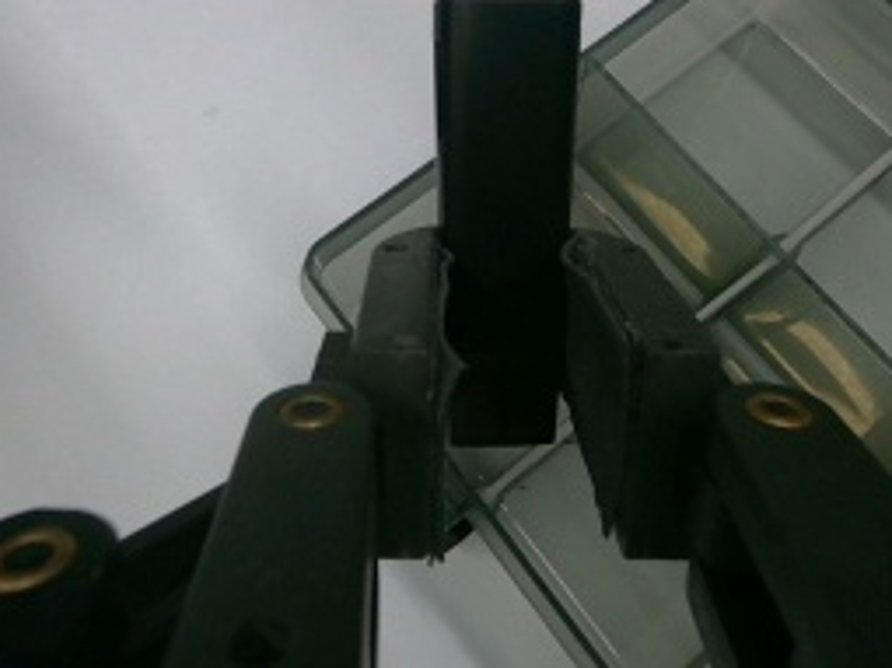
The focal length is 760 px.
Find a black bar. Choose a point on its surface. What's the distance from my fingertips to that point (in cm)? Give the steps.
Where the fingertips would meet: pixel (499, 291), depth ≈ 11.2 cm
Black bar: pixel (505, 36), depth ≈ 8.4 cm
Ahead = object depth − fingertip depth = 8.4 − 11.2 = -2.8 cm
Right of the fingertips ≈ -0.2 cm
Down from the fingertips ≈ -3.0 cm
Total distance = √(ahead² + right² + down²) = √((-2.8)² + (-0.2)² + (-3.0)²) = 4.1 cm
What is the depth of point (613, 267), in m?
0.090
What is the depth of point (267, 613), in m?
0.048
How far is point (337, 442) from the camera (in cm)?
6.5
